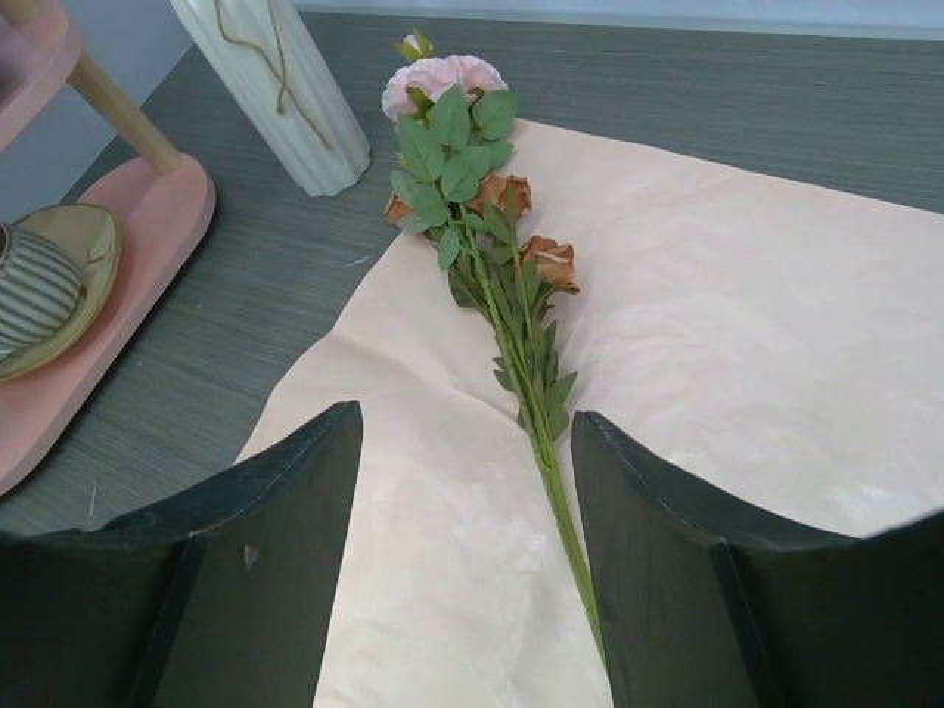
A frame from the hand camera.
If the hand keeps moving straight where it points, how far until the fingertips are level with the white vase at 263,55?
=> 36.1 centimeters
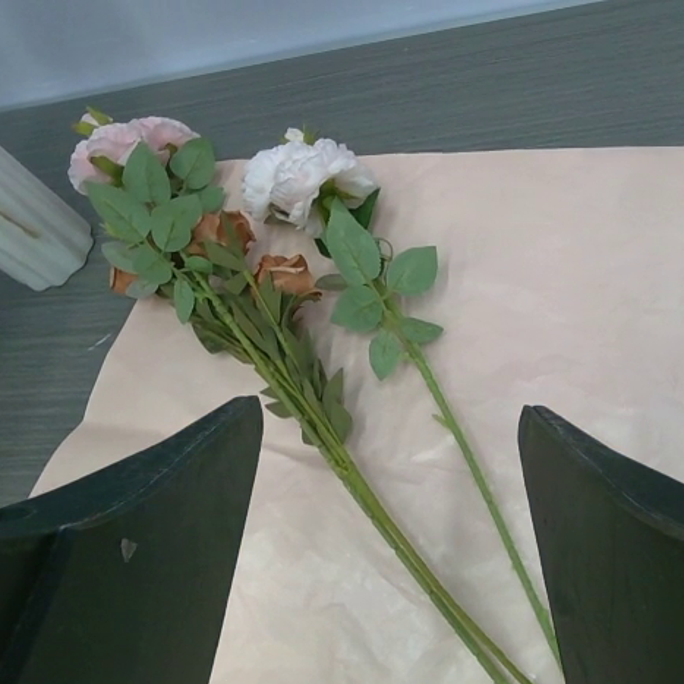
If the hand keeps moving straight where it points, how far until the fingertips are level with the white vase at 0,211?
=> 28.5 centimeters
